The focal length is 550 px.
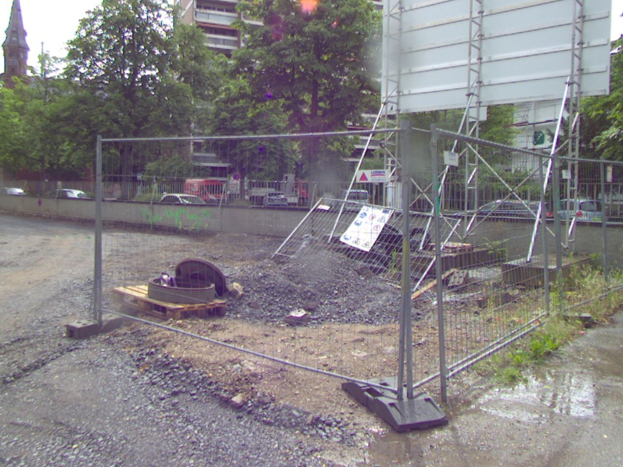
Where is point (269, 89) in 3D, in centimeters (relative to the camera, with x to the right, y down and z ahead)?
(-150, -495, 1952)

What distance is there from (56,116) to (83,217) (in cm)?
627

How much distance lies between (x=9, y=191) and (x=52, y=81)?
881 centimetres

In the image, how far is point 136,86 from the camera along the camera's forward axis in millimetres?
27295

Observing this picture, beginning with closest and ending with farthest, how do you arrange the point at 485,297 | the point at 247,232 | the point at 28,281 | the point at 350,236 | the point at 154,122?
the point at 485,297 < the point at 28,281 < the point at 350,236 < the point at 247,232 < the point at 154,122

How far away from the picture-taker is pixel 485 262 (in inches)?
467

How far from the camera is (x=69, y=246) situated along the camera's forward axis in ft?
46.0

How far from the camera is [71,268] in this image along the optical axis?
10.6 metres

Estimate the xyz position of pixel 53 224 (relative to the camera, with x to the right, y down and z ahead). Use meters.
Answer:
(-11.68, -0.38, 24.01)

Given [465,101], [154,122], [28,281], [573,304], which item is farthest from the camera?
[154,122]

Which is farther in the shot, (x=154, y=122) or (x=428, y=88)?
(x=154, y=122)

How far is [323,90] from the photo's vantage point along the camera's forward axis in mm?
22397

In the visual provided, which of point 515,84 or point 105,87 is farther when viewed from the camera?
point 105,87

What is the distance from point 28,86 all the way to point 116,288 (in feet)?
111

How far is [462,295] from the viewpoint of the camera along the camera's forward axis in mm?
8952

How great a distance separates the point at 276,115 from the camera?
46.2m

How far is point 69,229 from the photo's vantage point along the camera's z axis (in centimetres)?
2017

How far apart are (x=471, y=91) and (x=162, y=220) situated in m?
12.7

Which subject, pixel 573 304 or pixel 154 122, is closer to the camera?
pixel 573 304

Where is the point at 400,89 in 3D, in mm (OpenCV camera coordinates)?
(2157, -3432, 13867)

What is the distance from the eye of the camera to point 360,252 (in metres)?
11.5

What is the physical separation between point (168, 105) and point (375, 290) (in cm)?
2107

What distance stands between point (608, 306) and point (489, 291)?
223 centimetres
